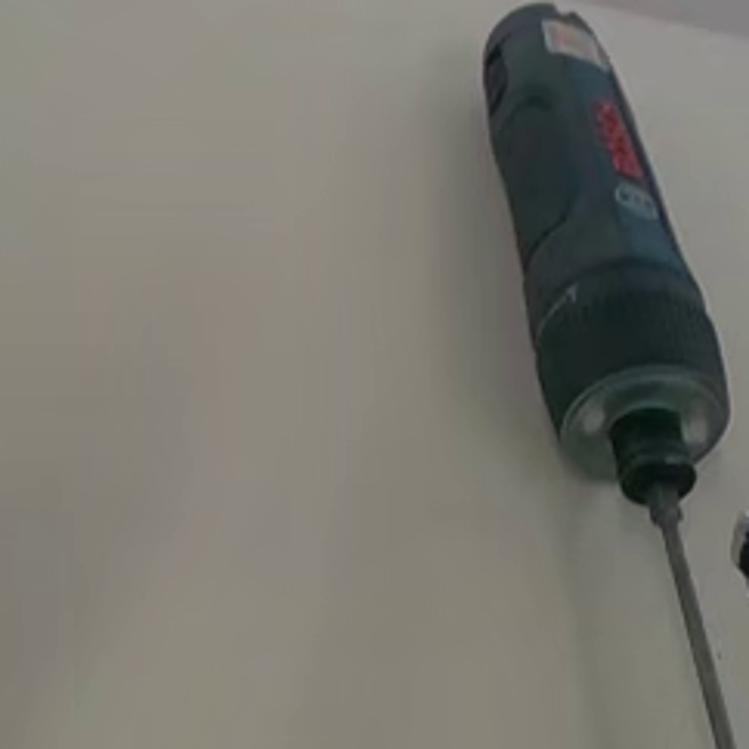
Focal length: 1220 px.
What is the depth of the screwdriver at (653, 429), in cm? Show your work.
Physical size ≈ 3.4 cm
Endpoints: (566, 451), (728, 411)
Size in pixels = √((728 - 566)² + (451 - 411)²) = 167 px
Distance from the camera = focal length × physical size / size in pixels = 1220 × 3.4 / 167 = 24.8 cm
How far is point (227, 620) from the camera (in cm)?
23.2
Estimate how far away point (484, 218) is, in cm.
33.2
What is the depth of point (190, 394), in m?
0.27
